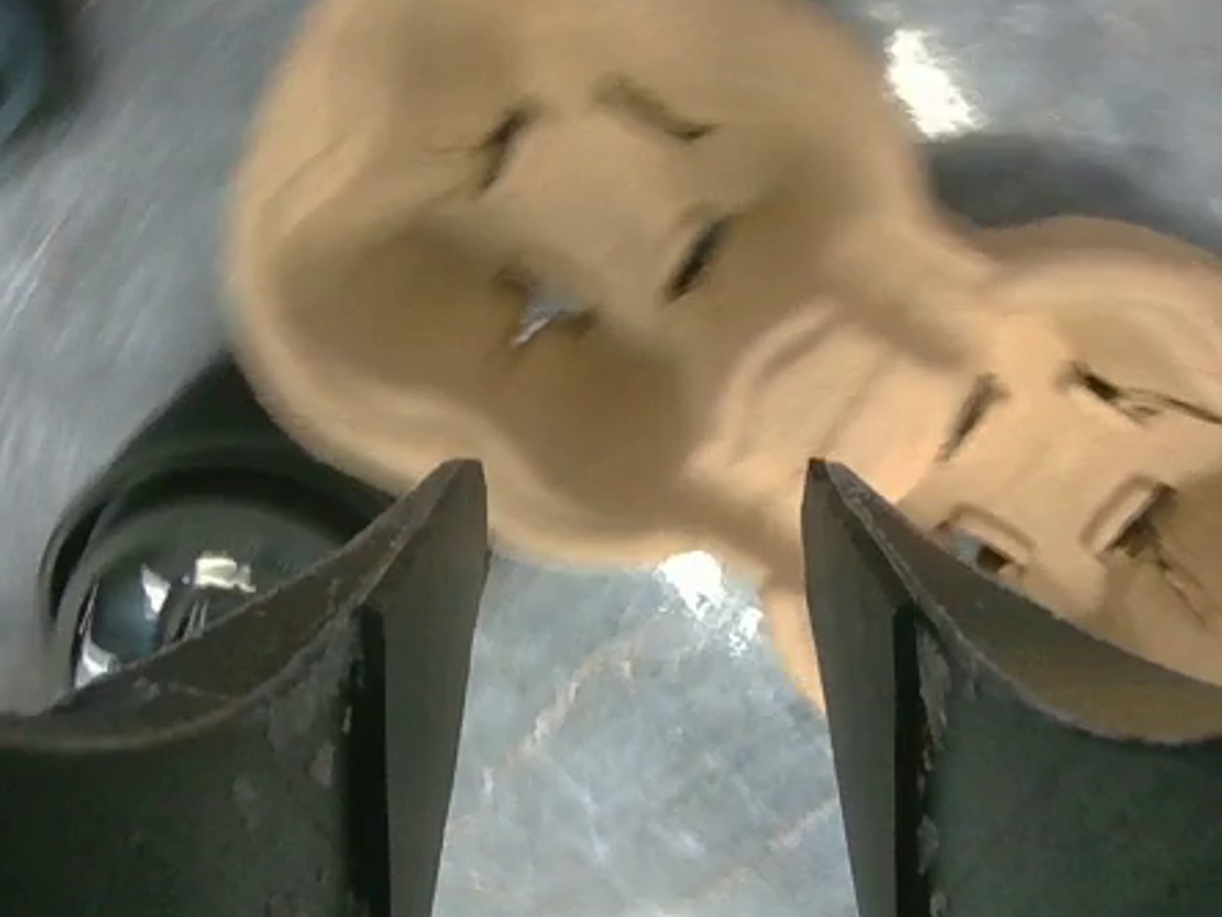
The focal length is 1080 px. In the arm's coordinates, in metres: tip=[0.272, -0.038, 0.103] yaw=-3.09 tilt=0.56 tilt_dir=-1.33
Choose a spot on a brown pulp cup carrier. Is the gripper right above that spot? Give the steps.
Brown pulp cup carrier: pixel (543, 95)
Spot straight below the gripper: (682, 355)
Error right in the picture ~ -0.028 m
Error up in the picture ~ 0.046 m
Picture right, in the arm's axes = (cos(yaw), sin(yaw)) = (cos(-3.09), sin(-3.09)) = (-0.999, -0.052)
Picture up, in the arm's axes = (-sin(yaw), cos(yaw)) = (0.052, -0.999)
Move = error right * picture right + error up * picture up = -0.028 * (-0.999, -0.052) + 0.046 * (0.052, -0.999) = (0.030, -0.044) m
Target = tip + move = (0.272, -0.038) + (0.030, -0.044) = (0.302, -0.082) m
Distance to move = sqrt(0.030**2 + (-0.044)**2) = 0.053 m
Lined up (within 0.02 m)? 0.053 >= 0.02, so no
